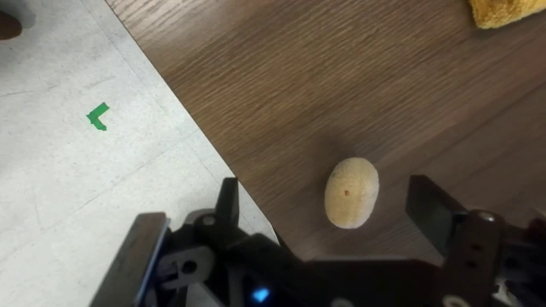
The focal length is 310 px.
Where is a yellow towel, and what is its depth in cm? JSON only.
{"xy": [495, 12], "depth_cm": 20.6}
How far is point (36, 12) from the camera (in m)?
0.82
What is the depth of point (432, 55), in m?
0.23
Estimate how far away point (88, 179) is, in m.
0.95
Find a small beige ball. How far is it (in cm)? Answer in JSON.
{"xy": [351, 192], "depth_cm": 21.8}
